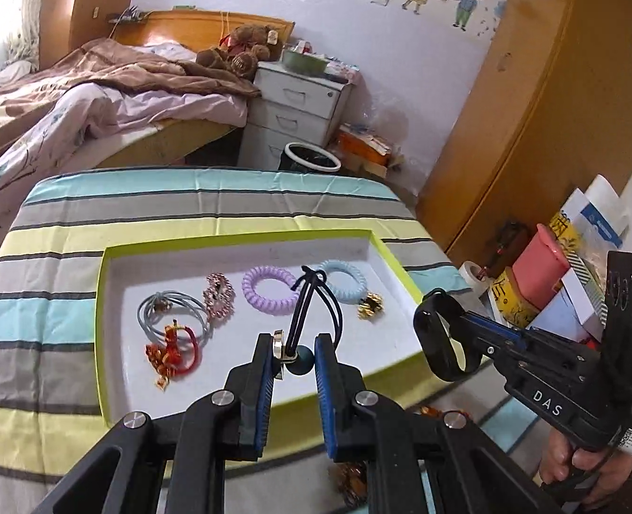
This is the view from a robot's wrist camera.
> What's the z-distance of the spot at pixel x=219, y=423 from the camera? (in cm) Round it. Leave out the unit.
7
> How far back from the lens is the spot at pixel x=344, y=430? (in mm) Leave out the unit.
71
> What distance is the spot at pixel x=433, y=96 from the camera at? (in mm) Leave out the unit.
1362
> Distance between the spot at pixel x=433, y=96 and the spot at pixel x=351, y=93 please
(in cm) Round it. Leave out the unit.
47
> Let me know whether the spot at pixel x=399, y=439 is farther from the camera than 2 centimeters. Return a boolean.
True
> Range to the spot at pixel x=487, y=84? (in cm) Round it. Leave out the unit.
102
